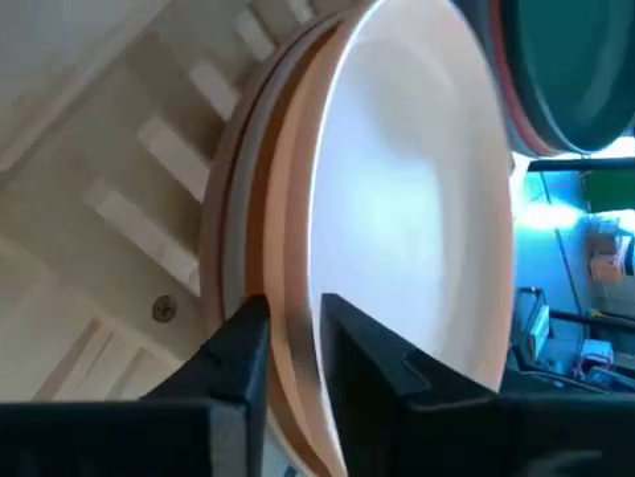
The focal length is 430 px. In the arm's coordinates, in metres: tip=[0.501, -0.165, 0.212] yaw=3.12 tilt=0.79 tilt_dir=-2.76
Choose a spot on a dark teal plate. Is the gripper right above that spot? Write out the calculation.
Dark teal plate: at (586, 44)
Where the gripper would land: (199, 287)
Error right in the picture: about 0.252 m
Error up in the picture: about 0.127 m
Picture right, in the arm's axes = (cos(yaw), sin(yaw)) = (cos(3.12), sin(3.12)) = (-1.000, 0.022)
Picture up, in the arm's axes = (-sin(yaw), cos(yaw)) = (-0.022, -1.000)
Move = error right * picture right + error up * picture up = 0.252 * (-1.000, 0.022) + 0.127 * (-0.022, -1.000) = (-0.255, -0.121) m
Goal = tip + move = (0.501, -0.165) + (-0.255, -0.121) = (0.246, -0.286) m
Distance to move = sqrt((-0.255)^2 + (-0.121)^2) = 0.282 m
Lined up (within 0.02 m)? 0.282 >= 0.02, so no
